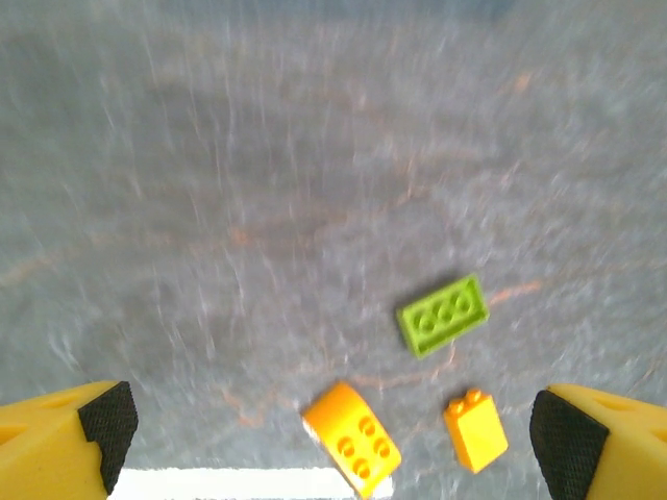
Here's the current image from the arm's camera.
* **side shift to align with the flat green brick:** right: 73 mm
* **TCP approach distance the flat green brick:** 161 mm
